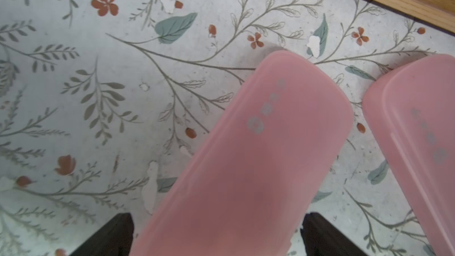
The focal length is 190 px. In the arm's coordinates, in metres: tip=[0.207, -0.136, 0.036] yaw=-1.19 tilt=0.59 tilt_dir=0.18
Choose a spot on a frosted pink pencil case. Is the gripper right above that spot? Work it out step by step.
Frosted pink pencil case: pixel (432, 127)
Going straight down, the gripper lands at: (217, 202)
Gap right in the image ≈ 0.162 m
Gap up in the image ≈ 0.046 m
Image right, in the arm's axes = (cos(yaw), sin(yaw)) = (cos(-1.19), sin(-1.19)) = (0.372, -0.928)
Image up, in the arm's axes = (-sin(yaw), cos(yaw)) = (0.928, 0.372)
Move = gap right × image right + gap up × image up = 0.162 × (0.372, -0.928) + 0.046 × (0.928, 0.372) = (0.103, -0.133) m
New position = tip + move = (0.207, -0.136) + (0.103, -0.133) = (0.310, -0.269) m
Length of the move = √(0.103² + (-0.133)²) = 0.168 m
Lined up (within 0.02 m)? 0.168 ≥ 0.02, so no
